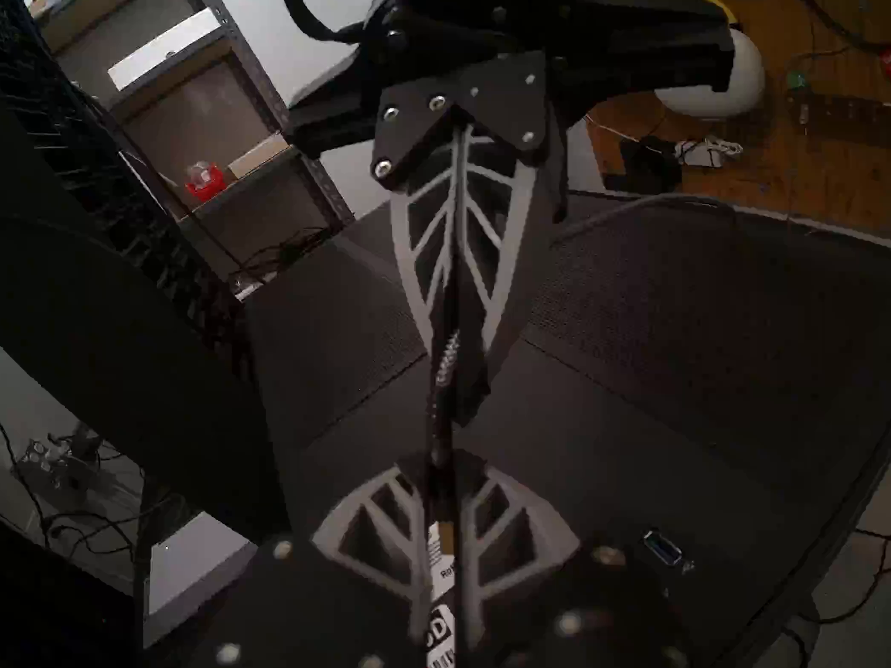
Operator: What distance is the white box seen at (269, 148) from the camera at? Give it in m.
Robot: Measured from the camera, the white box seen at (269, 148) is 1.176 m away.
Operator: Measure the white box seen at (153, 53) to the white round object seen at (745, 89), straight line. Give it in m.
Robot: The distance of the white box seen at (153, 53) from the white round object seen at (745, 89) is about 1.491 m.
